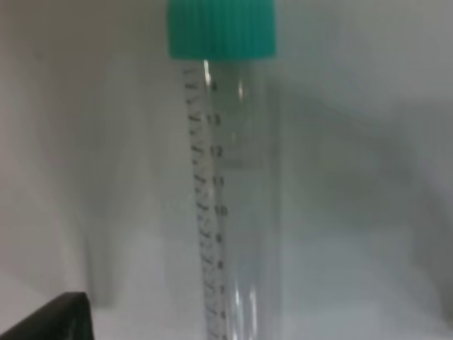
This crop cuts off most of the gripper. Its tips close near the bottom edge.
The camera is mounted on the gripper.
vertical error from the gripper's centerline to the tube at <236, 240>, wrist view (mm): 16 up
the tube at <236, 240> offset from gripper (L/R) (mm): 10 to the left
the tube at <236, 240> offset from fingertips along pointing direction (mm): 12
